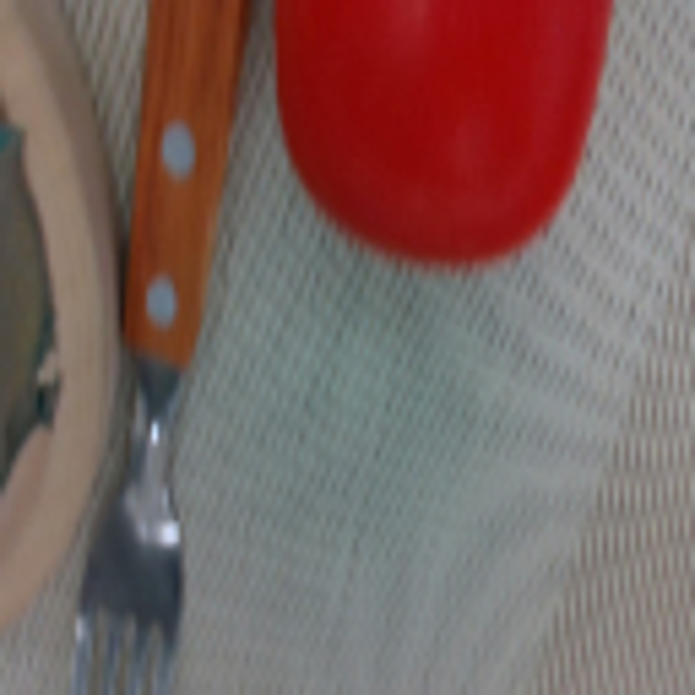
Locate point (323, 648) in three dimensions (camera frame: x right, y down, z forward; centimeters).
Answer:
(-0.5, 5.1, 15.5)

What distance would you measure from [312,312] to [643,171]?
0.221 feet

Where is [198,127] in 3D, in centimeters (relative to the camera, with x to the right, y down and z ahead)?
(-2.5, -2.8, 11.1)

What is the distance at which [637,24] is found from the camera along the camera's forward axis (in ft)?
0.40

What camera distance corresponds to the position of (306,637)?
15.4 cm

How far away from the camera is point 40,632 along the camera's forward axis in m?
0.15

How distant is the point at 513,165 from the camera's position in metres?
0.07

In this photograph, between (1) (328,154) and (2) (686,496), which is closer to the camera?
(1) (328,154)

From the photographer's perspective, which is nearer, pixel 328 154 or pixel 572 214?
pixel 328 154

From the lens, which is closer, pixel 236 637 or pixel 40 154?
pixel 40 154

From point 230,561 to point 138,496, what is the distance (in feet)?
0.08

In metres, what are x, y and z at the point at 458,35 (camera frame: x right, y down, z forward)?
(0.012, -0.024, 0.068)

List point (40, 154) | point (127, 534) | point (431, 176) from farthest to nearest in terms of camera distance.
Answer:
point (127, 534) > point (40, 154) > point (431, 176)

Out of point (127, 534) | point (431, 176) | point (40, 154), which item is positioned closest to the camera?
point (431, 176)

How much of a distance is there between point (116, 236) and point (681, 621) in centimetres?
14.3

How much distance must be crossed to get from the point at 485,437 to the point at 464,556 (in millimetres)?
23

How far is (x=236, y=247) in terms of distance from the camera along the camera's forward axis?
127 mm

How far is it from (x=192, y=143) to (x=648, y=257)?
0.295ft

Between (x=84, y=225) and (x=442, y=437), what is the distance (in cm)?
7.7

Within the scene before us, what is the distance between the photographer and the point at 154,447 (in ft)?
0.44

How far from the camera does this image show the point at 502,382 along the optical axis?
0.456 ft

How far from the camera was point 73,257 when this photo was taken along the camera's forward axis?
0.352 feet

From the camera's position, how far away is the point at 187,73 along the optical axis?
10.8cm
